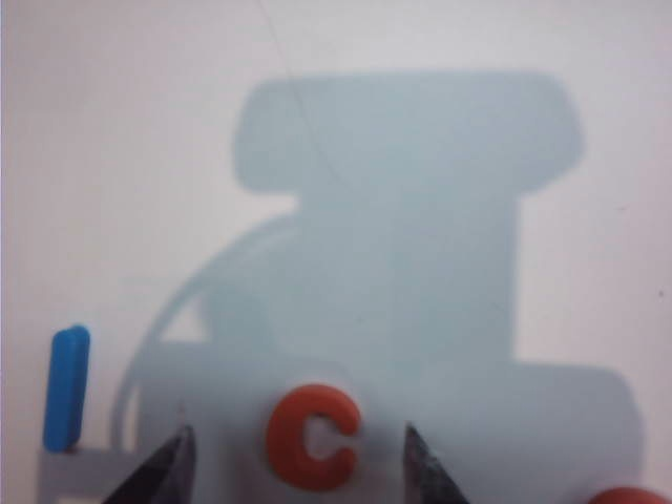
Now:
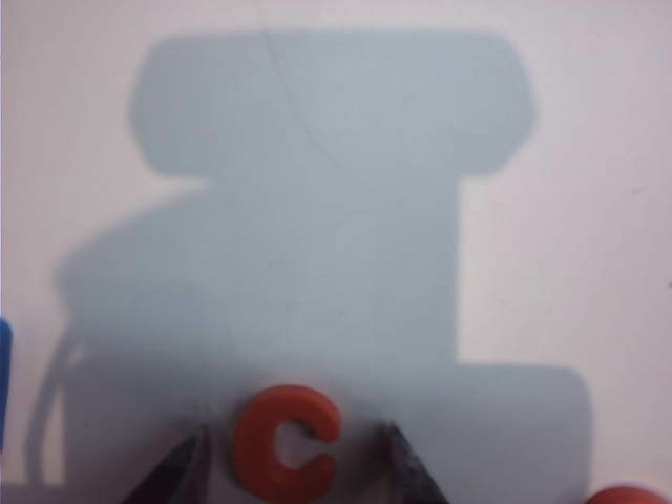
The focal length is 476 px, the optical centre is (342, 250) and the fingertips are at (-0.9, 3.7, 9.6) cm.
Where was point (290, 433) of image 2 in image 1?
[317, 427]
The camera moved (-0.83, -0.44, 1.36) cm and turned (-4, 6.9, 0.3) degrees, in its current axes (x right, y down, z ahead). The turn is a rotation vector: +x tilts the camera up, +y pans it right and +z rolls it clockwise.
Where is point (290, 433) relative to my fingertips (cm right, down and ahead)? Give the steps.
In image 1: (317, 427)
Lens distortion: small
Without the rotation = (317, 427) rotated by (4, -6.9, -0.3) degrees = (261, 392)
Disparity in y = 392 - 433 = -41 px
Pixels from centre = 392 - 250 = 142 px
Depth = (focal length * move down - pixels from centre * move ahead) / disparity = (476 * (-0.44) - 142 * 1.36) / (-41) = (-209.44 - 193.12) / (-41) = -402.56 / (-41) = 9.8 cm
Right of the camera = (x - centre x) * depth / focal length = (290 - 342) * 9.8 / 476 = -1.1 cm
Down from the camera = (y - centre y) * depth / focal length = (433 - 250) * 9.8 / 476 = 3.8 cm
Offset = (right, down, depth) - fingertips = (-1.1, 3.8, 9.8) - (-0.9, 3.7, 9.6) = (-0.2, 0.1, 0.2) cm
Would closing now pinch that exact spot? yes
